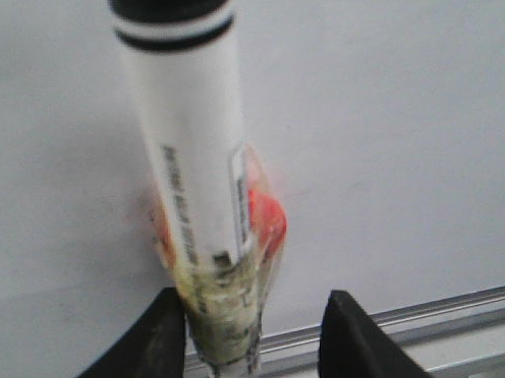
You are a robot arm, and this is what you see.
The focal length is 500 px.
Find the gripper displacement, left-right and up-down in the camera view, that aligns it with the marker seen at x=171, y=5. (Unit: meters)

left by 0.01, then up by 0.07

What move in the plane normal to the approach direction makes the tool tip face the whiteboard seen at x=413, y=86 head-on in meters?

right by 0.04, then up by 0.05

